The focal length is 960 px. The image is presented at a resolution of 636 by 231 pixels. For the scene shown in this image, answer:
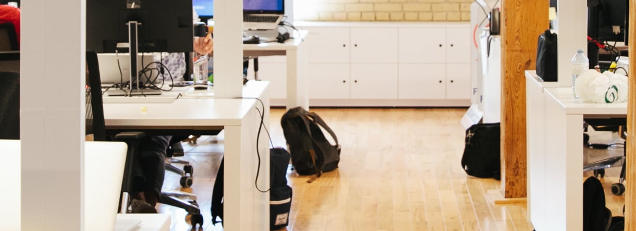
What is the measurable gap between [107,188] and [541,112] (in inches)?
95.0

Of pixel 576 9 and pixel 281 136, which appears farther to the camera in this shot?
pixel 281 136

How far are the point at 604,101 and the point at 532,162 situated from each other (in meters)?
0.95

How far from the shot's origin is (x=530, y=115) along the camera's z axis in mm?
4309

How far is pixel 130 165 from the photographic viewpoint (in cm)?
374

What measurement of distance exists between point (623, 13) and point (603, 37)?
183mm

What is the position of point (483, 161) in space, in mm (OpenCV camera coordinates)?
(1011, 282, 5816)

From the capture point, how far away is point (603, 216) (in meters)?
3.47

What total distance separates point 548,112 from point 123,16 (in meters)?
1.84

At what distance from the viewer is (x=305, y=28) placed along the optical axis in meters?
8.84

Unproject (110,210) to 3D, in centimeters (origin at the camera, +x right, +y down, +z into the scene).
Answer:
(-41, 19, 196)

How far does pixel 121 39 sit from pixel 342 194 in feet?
5.93

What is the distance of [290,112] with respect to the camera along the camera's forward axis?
6079mm

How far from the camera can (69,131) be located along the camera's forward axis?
1676 millimetres

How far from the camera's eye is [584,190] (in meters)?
3.47

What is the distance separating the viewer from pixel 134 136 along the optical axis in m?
3.76

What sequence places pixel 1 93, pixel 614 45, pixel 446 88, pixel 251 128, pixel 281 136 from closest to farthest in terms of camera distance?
1. pixel 1 93
2. pixel 251 128
3. pixel 614 45
4. pixel 281 136
5. pixel 446 88

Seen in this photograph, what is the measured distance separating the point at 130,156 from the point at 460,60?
5.44 metres

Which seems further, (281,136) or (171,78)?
(281,136)

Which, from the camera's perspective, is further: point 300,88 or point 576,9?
point 300,88

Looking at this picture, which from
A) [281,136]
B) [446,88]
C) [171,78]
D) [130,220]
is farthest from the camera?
[446,88]

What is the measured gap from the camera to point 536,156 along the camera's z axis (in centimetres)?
415

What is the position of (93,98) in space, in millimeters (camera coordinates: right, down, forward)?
(-806, -64, 3508)
